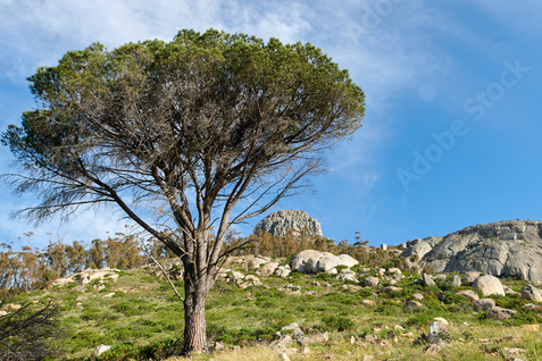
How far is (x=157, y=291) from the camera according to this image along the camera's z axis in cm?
2681

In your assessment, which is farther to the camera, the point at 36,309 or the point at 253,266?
the point at 253,266

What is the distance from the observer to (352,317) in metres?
17.7

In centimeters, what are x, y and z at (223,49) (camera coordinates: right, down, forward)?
(-132, -395, 1390)

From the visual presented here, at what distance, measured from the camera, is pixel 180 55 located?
1337cm

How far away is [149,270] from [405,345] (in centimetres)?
2418

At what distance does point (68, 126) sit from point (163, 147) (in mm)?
2946

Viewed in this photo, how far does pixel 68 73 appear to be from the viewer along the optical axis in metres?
13.8

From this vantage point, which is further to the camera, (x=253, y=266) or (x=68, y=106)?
(x=253, y=266)

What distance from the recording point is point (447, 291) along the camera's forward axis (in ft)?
81.4

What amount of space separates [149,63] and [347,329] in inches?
413

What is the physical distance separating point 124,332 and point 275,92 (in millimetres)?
9879

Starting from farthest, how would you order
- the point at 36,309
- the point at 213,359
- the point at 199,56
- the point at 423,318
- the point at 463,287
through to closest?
the point at 463,287
the point at 36,309
the point at 423,318
the point at 199,56
the point at 213,359

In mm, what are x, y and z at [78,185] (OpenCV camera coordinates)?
(-5507, 101, 14538)

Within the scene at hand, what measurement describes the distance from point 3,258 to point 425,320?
3059 centimetres

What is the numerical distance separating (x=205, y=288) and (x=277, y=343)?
8.47 feet

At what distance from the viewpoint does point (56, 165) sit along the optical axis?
1464 centimetres

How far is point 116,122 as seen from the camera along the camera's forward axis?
44.9ft

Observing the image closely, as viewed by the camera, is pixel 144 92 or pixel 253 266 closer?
pixel 144 92

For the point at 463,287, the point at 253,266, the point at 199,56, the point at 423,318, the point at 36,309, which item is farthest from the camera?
the point at 253,266

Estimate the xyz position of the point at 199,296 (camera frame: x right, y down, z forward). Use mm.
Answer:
(-1874, 3220, 13459)

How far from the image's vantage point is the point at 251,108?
13916mm

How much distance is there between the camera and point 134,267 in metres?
35.3
